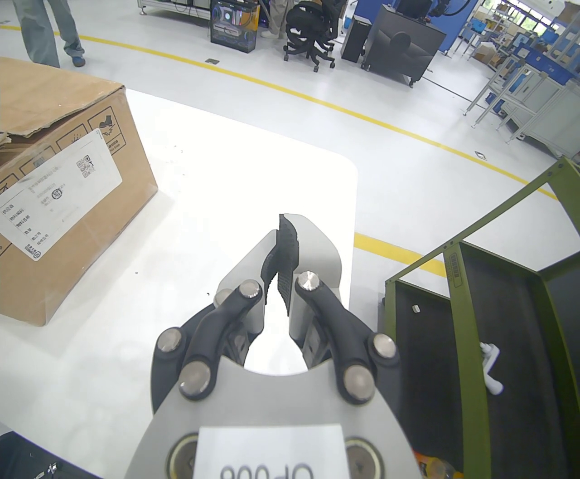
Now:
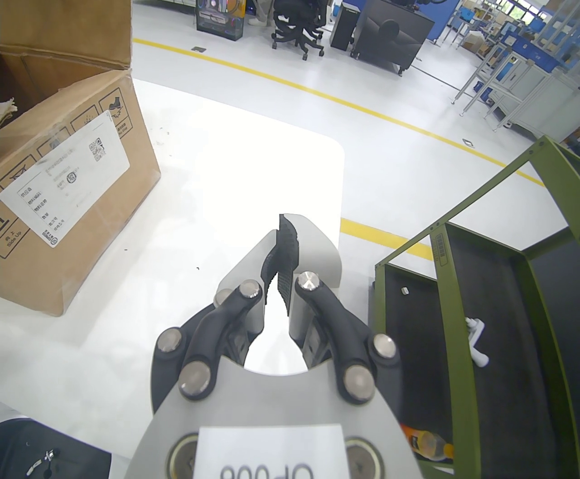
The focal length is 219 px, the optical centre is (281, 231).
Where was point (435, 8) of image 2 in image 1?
[447, 20]
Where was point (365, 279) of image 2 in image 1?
[374, 294]
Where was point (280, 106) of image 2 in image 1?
[291, 117]
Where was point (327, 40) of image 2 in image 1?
[338, 52]
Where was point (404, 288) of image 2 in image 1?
[415, 306]
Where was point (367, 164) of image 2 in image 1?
[377, 176]
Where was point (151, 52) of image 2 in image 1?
[165, 64]
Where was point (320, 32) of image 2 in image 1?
[331, 45]
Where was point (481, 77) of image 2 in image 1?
[493, 89]
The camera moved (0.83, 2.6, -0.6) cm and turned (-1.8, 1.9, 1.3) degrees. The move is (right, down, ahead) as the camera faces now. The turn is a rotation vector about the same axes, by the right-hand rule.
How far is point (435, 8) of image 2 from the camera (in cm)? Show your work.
Match in image 1: (447, 20)
Lens distortion: too large to triangulate
Depth by eye ≈ 360.9 cm
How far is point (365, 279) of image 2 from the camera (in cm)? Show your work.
Match in image 1: (374, 294)
Lens distortion: small
Corrected for the turn = (374, 294) rotated by (1.8, -1.9, -1.3) degrees = (366, 284)
Disparity in y = 284 - 279 = 5 px, too small to triangulate
Depth by eye ≈ 107.2 cm
